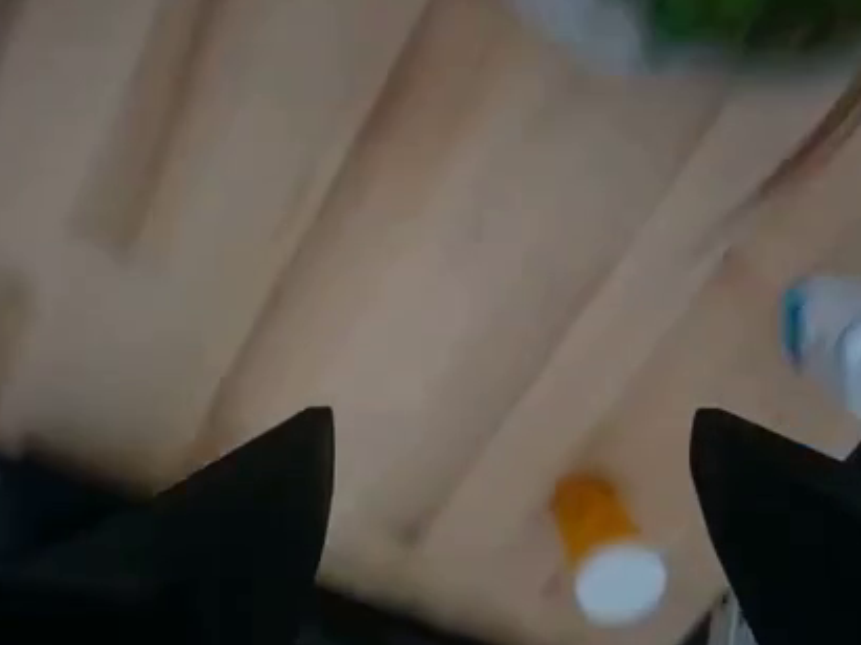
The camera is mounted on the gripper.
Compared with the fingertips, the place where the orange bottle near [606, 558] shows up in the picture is lower.
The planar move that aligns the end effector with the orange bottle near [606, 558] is 6 cm right and 17 cm down.
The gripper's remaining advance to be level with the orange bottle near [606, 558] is 18 cm.
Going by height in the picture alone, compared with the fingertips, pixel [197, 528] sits lower.
